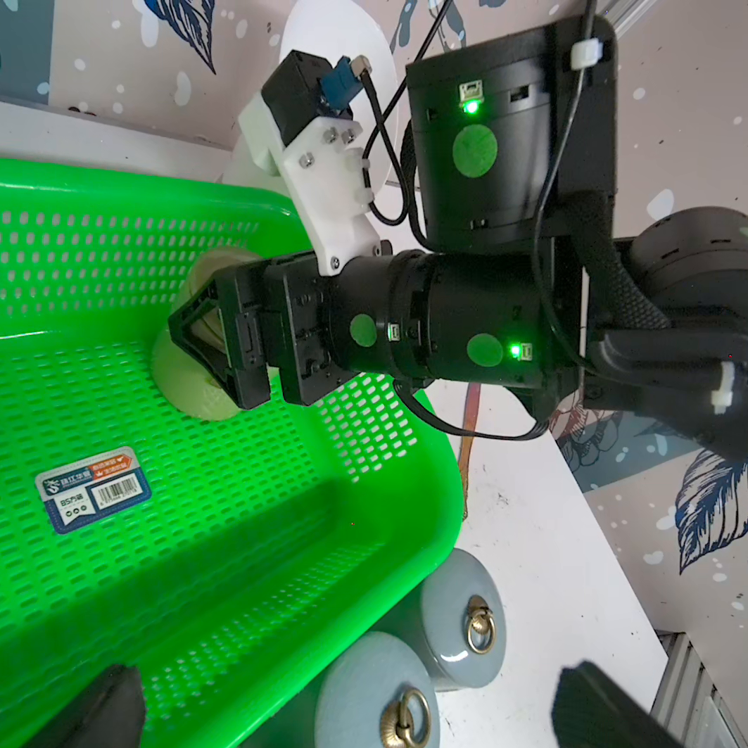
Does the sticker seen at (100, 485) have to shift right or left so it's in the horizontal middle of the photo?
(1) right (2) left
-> (1) right
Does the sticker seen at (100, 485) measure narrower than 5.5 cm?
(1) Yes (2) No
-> (1) Yes
